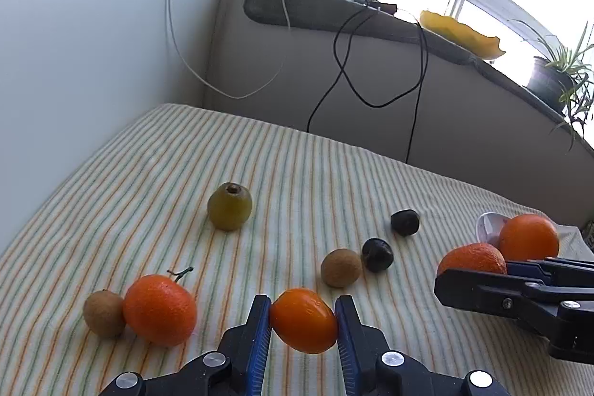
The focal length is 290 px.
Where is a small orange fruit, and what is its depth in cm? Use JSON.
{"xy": [302, 319], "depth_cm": 10.7}
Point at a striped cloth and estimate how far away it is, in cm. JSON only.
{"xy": [130, 215], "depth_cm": 18.7}
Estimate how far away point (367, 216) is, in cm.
25.9
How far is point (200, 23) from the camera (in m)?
0.359
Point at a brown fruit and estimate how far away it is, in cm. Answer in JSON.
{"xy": [103, 306], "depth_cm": 11.2}
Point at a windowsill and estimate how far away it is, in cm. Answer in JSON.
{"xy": [310, 11], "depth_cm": 39.9}
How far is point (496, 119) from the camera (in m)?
0.494
